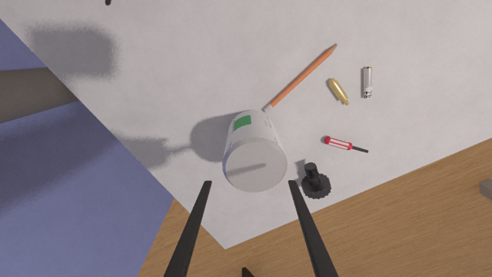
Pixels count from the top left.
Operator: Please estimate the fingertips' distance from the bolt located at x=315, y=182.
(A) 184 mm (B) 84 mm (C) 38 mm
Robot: (A)
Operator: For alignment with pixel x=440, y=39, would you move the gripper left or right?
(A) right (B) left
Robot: (A)
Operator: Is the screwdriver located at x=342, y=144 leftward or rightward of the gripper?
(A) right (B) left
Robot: (A)
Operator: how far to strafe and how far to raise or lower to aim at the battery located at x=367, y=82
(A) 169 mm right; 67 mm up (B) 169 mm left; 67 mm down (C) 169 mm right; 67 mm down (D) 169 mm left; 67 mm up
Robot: (A)
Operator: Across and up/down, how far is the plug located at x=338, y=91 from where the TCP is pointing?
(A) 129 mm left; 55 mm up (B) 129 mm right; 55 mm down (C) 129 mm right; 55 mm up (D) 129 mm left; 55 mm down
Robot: (C)
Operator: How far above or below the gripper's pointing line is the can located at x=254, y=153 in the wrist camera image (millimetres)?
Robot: 9 mm up
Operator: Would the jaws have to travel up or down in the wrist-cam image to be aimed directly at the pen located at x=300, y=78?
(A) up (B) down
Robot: (A)
